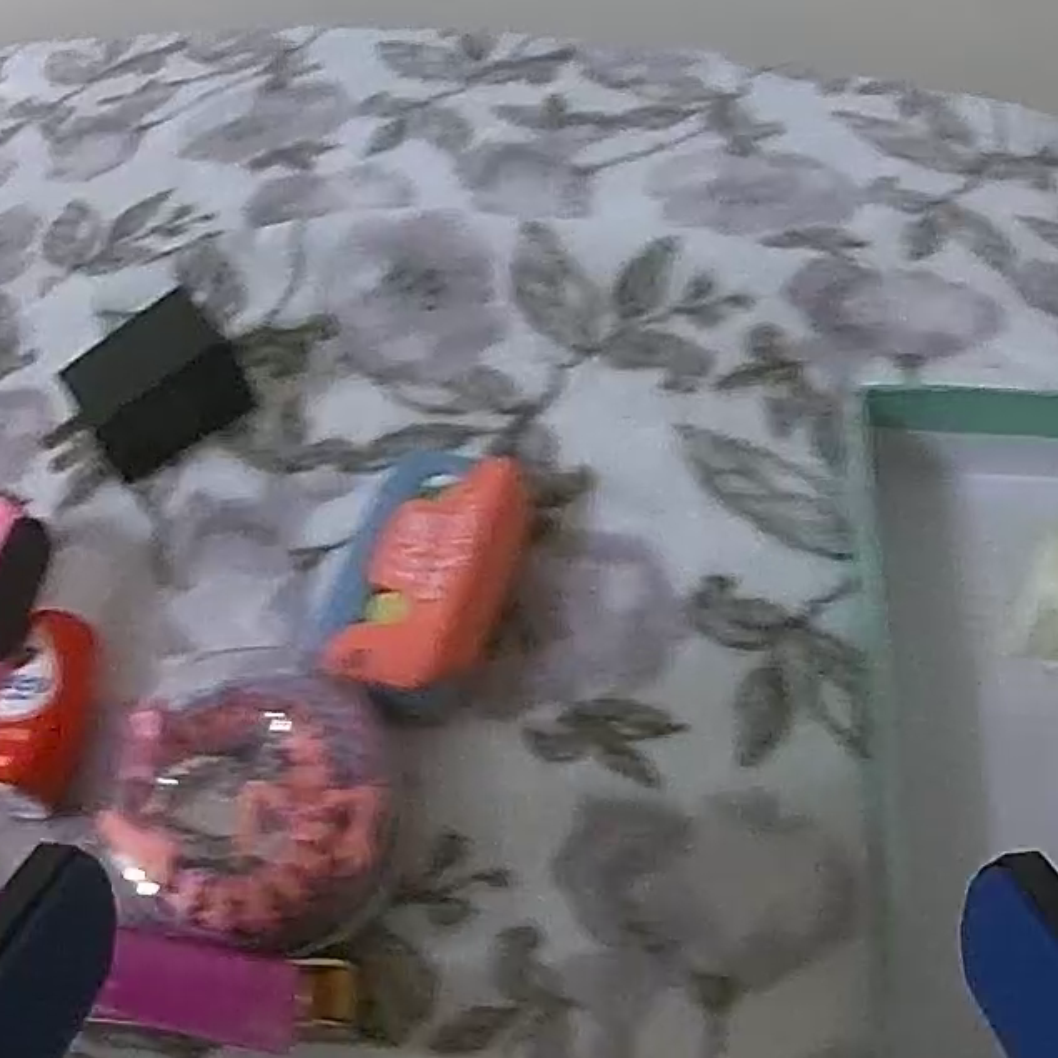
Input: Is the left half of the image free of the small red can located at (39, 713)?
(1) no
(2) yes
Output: (1)
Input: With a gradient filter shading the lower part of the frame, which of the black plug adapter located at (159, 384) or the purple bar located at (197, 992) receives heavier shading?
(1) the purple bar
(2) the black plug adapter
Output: (1)
